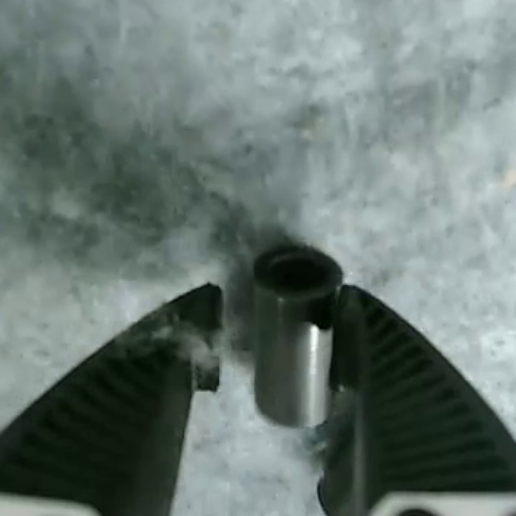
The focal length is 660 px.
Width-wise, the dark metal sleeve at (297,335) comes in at 1.4 cm.
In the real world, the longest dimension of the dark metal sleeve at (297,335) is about 3.4 cm.
